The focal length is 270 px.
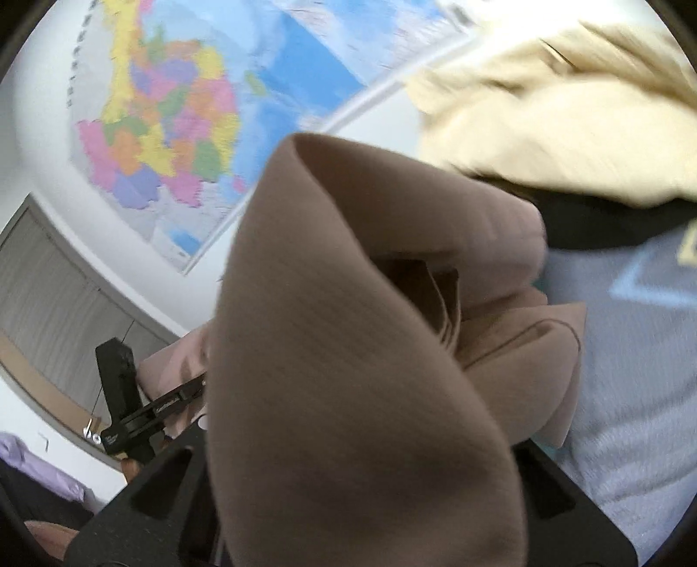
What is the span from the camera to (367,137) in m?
0.292

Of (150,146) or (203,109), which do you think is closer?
(203,109)

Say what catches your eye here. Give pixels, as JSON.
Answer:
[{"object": "grey cabinet", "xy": [52, 297]}]

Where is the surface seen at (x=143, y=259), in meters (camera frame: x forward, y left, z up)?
(0.754, 0.722, 0.080)

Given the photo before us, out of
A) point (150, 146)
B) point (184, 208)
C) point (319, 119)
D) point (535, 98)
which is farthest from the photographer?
point (184, 208)

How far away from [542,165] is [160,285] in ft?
3.797

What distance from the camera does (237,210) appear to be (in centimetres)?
45.5

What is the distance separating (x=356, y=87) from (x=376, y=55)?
48mm

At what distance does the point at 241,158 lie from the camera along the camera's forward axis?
0.358 m

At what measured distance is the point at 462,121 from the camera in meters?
0.164

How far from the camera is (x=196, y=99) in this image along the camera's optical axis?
11.14 inches

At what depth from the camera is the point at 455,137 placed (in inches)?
6.62

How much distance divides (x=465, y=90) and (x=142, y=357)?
155.9 centimetres

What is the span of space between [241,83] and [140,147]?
300 millimetres

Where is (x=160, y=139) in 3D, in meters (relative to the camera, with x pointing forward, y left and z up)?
(0.351, 0.338, 0.257)

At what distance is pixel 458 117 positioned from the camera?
16.5cm

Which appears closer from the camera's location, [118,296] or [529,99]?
[529,99]

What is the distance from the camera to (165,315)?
1.195 metres
